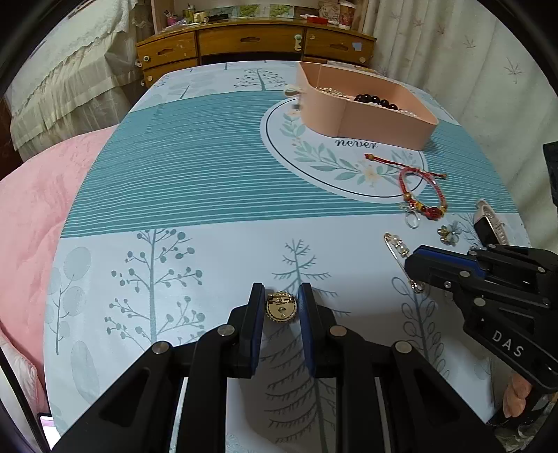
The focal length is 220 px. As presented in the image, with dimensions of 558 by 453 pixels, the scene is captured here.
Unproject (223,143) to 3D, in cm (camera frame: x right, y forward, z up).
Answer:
(-5.5, 19.8, 9.4)

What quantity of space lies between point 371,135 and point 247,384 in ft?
0.847

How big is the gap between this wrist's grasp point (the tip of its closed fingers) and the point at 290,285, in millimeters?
10

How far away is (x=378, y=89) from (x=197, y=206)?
31.7 cm

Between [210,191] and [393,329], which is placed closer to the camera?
[393,329]

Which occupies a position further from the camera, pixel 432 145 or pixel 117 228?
pixel 432 145

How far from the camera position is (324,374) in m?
0.067

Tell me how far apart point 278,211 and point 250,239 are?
31mm

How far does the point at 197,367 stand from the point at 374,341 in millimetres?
110

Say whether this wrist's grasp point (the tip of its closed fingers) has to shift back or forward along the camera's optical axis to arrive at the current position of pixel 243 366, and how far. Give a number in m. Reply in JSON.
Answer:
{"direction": "back", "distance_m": 0.065}

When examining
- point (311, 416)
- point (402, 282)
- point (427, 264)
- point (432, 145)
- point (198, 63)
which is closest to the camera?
point (311, 416)

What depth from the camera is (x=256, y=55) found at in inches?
29.60

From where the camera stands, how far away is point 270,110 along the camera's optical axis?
233 millimetres

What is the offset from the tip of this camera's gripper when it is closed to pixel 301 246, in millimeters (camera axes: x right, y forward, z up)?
(17, 17, 28)

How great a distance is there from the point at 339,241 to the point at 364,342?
8.9 cm

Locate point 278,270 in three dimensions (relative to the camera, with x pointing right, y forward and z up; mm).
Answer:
(0, 138, -22)

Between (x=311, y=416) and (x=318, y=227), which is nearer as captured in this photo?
(x=311, y=416)

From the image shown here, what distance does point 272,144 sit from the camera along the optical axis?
0.199 meters

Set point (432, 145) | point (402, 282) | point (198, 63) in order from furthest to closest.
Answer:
1. point (198, 63)
2. point (432, 145)
3. point (402, 282)

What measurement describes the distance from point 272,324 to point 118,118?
1.350m

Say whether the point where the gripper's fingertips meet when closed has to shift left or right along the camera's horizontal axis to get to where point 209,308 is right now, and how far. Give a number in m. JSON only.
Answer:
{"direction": "left", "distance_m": 0.043}

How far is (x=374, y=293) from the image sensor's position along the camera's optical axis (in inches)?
5.22

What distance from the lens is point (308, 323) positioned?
0.085 metres

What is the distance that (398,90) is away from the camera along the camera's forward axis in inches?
9.60

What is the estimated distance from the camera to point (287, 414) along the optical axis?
94mm

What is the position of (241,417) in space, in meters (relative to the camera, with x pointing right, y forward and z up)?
(-0.021, 0.092, -0.108)

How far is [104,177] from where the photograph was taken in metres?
0.177
